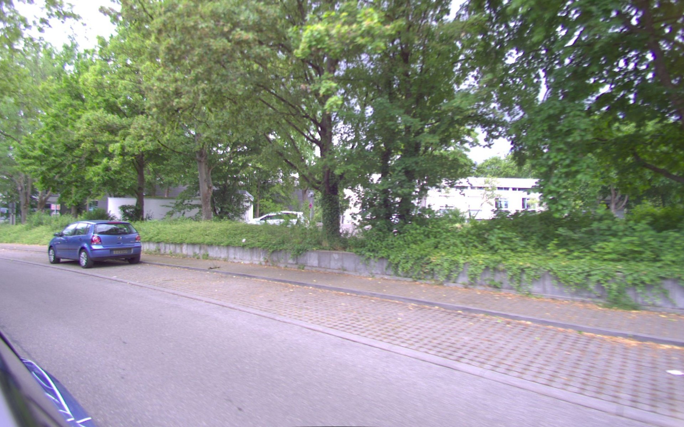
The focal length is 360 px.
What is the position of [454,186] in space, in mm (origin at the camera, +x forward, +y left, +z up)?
(8319, -2752, 586)

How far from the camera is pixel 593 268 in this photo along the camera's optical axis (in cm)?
554

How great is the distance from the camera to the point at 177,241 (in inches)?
539

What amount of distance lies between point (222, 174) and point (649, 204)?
67.1ft

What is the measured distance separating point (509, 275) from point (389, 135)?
13.6ft

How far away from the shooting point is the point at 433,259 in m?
7.31

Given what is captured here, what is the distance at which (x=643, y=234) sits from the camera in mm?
5626

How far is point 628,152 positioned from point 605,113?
1503 mm

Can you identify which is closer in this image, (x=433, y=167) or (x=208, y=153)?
(x=433, y=167)

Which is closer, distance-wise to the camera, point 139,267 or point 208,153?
point 139,267

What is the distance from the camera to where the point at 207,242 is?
497 inches

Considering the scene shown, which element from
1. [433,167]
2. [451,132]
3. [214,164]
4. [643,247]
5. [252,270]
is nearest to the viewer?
[643,247]

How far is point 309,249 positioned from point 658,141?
9966mm

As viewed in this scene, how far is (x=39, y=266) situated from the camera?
1233 centimetres

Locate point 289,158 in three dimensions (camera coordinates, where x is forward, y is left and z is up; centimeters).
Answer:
(1131, 149, 165)

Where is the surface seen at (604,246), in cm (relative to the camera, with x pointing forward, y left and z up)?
(609, -458, -57)

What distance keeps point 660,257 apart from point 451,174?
440cm

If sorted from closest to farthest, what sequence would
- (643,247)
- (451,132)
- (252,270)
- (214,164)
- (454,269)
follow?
(643,247), (454,269), (451,132), (252,270), (214,164)

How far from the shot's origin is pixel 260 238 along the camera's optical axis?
37.9ft

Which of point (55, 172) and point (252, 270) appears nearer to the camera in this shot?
point (252, 270)

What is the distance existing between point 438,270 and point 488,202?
1698 inches

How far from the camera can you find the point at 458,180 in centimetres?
819

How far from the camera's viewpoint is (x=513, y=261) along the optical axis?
21.1 feet
